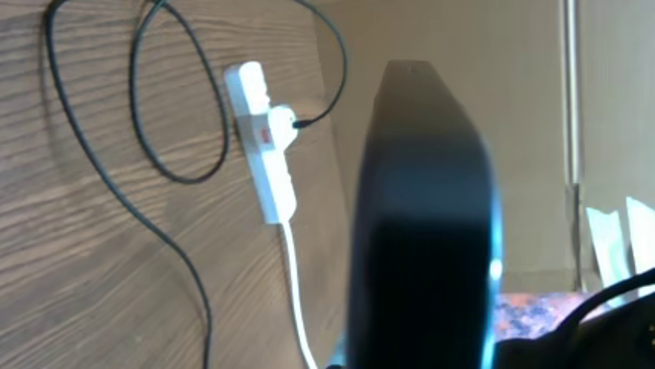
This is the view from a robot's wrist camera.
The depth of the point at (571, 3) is 80.1 centimetres.
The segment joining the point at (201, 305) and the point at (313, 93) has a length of 48.5 centimetres.
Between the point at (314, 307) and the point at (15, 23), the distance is 57.2 centimetres.
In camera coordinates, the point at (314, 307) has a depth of 79.8 centimetres.
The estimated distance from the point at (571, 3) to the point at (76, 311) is 82.6 centimetres.
